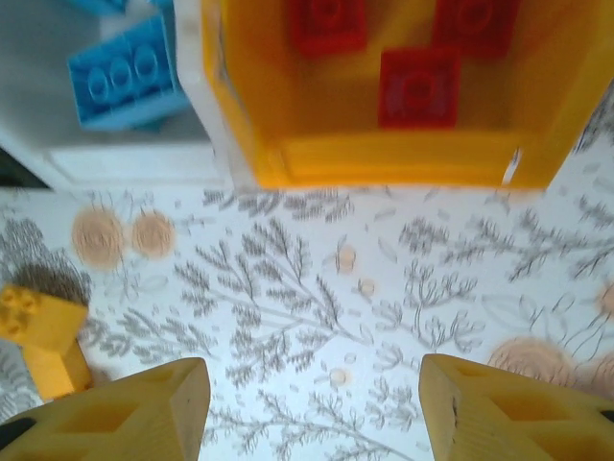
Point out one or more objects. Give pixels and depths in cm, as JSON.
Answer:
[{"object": "rectangular orange-yellow plastic bin", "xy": [403, 158], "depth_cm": 14.7}]

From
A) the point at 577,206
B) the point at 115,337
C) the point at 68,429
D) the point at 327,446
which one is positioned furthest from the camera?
the point at 115,337

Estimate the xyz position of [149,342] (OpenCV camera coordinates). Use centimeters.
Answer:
(-10.4, 7.2, 24.1)

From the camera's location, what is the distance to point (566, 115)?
0.378 feet

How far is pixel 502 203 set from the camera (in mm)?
177

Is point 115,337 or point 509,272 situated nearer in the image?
point 509,272

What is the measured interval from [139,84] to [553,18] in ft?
0.514

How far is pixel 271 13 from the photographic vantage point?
5.96 inches

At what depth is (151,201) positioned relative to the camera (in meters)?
0.226

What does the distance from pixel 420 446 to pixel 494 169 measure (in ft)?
0.506

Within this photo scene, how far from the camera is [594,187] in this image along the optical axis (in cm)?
16.7

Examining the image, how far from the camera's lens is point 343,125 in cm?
18.6

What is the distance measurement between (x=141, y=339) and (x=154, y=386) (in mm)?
189

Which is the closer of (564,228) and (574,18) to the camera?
(574,18)

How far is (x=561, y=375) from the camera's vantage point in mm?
180

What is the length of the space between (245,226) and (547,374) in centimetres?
17.3

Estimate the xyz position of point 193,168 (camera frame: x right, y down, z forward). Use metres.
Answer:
(-0.053, -0.028, 0.171)

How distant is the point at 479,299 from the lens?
0.609ft
